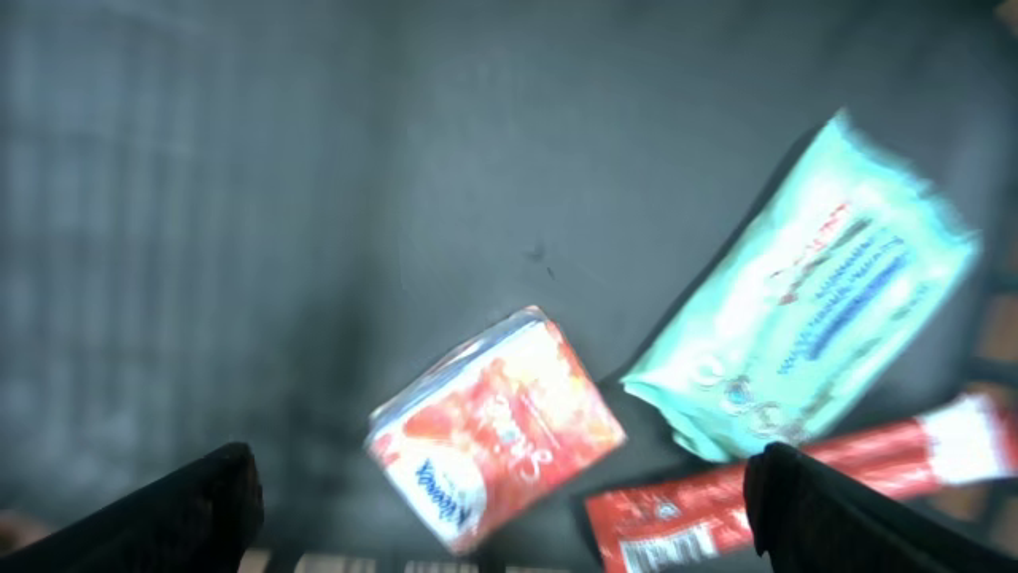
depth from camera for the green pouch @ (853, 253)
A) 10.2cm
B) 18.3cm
B) 18.3cm
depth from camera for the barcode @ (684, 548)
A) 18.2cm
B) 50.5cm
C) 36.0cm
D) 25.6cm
A) 18.2cm
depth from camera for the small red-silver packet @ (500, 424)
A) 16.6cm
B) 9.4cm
A) 16.6cm
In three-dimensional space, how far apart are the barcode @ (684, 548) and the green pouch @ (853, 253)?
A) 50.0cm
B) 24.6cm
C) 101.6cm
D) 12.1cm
D) 12.1cm
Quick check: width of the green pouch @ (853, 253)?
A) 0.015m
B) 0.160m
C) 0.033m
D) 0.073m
D) 0.073m
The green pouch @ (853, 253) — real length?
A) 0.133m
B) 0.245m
A) 0.133m
